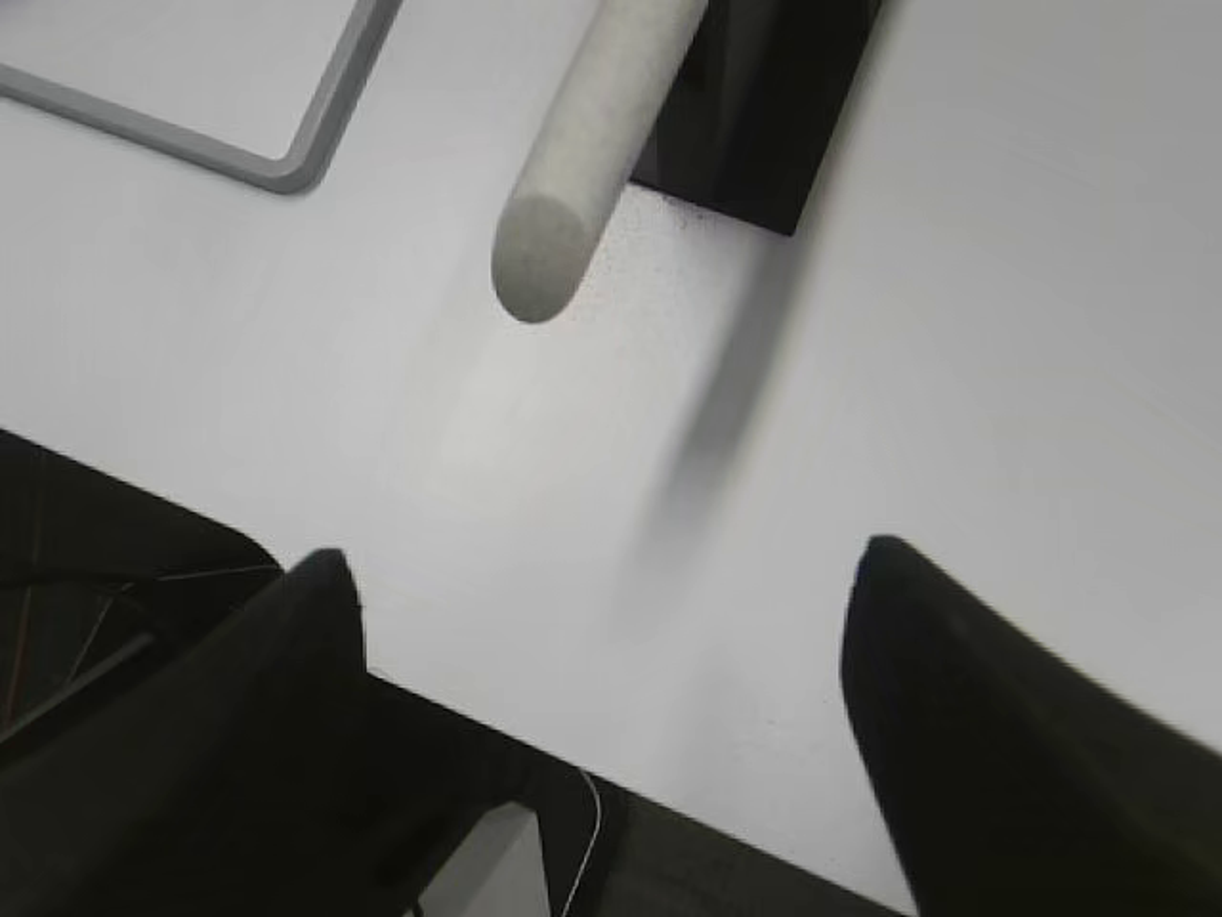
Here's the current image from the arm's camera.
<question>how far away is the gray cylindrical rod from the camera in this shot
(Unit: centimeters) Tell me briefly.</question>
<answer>Somewhere near 16.4 cm.</answer>
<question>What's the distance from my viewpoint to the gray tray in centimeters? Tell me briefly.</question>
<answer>32.5 cm, roughly.</answer>
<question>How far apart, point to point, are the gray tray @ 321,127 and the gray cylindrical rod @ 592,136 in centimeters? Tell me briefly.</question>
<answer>Around 19.5 cm.</answer>
